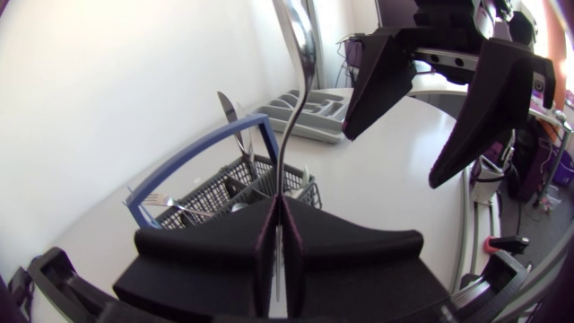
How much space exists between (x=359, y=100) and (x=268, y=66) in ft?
3.311

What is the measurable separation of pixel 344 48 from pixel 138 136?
1476 mm

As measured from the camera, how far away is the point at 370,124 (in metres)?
0.120

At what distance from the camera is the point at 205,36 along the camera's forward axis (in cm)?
71.3

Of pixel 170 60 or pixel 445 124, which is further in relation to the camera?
pixel 170 60

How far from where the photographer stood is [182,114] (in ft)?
2.385

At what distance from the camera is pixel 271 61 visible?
1036 mm

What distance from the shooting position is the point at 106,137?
501mm

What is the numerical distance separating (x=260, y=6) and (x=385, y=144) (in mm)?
899

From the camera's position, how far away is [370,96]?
114mm

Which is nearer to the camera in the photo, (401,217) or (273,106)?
(401,217)

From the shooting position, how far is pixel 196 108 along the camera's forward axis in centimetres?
77.1

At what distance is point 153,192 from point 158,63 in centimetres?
44.9

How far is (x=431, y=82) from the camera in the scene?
903mm

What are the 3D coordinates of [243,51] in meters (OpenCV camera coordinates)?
(-0.165, -0.448, 0.880)

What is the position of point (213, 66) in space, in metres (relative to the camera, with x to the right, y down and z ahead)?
(-0.273, -0.336, 0.785)

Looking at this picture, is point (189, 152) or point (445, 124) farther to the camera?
point (445, 124)

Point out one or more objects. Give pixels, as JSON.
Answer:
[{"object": "grey organizer", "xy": [314, 111]}]
